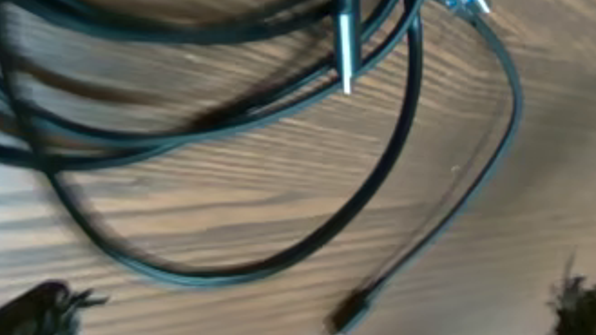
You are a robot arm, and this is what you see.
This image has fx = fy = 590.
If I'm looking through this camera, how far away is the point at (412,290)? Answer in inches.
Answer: roughly 13.5 inches
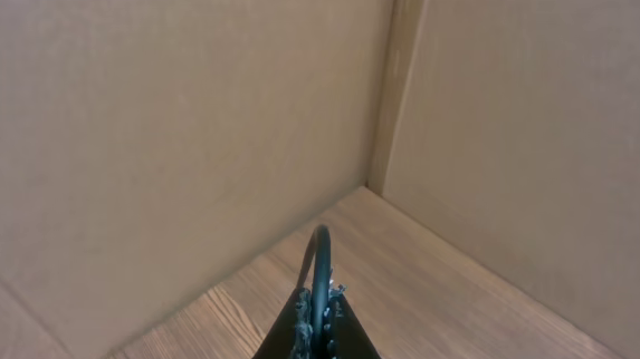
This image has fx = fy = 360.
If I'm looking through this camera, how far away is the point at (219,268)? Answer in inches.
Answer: roughly 25.3 inches
